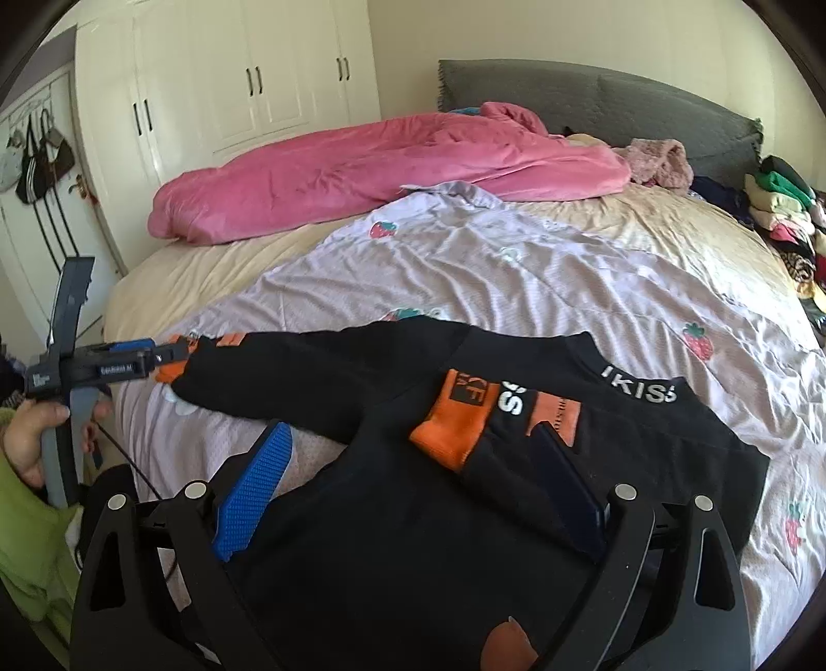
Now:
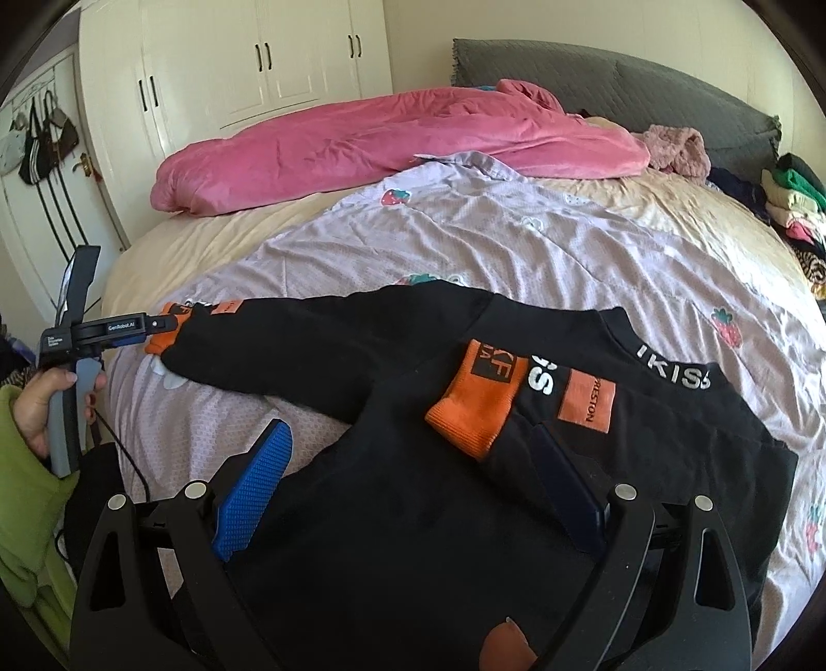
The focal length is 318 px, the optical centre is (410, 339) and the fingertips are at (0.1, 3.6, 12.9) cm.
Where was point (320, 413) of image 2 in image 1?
[321, 435]
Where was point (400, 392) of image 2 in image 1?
[388, 416]
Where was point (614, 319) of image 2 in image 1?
[580, 343]
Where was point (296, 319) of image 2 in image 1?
[294, 351]
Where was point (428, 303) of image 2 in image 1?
[412, 336]
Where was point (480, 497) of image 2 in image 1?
[459, 504]
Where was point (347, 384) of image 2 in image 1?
[343, 410]
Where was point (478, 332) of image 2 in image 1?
[456, 362]
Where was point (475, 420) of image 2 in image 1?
[452, 439]
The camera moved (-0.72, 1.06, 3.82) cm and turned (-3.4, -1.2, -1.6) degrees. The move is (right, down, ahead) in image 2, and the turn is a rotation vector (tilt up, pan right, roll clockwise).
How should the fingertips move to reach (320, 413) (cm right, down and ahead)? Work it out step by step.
Same point in image 1: (321, 435)
Lens distortion: small
Without the rotation = (321, 435) rotated by (3.4, 1.2, 1.6) degrees = (327, 412)
Shift in x = 327 - 320 = 7 px, too small to triangulate
Depth by eye ≈ 22.2 cm
Right of the camera ≈ -6.6 cm
Down from the camera ≈ 5.4 cm
Offset = (right, down, depth) - fingertips = (-6.6, 5.4, 22.2) - (0.1, 3.6, 12.9) = (-6.7, 1.8, 9.3) cm
Is that point where the fingertips would close? no
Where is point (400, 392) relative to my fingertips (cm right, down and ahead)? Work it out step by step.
Same point in image 1: (388, 416)
Lens distortion: small
Without the rotation = (388, 416) rotated by (3.4, 1.2, 1.6) degrees = (393, 396)
Shift in x = 393 - 400 = -7 px, too small to triangulate
Depth by eye ≈ 22.2 cm
Right of the camera = (x - centre x) * depth / focal length = (400 - 410) * 22.2 / 318 = -0.7 cm
Down from the camera = (y - centre y) * depth / focal length = (392 - 339) * 22.2 / 318 = 3.7 cm
Offset = (right, down, depth) - fingertips = (-0.7, 3.7, 22.2) - (0.1, 3.6, 12.9) = (-0.8, 0.1, 9.3) cm
Is that point where the fingertips would close? no
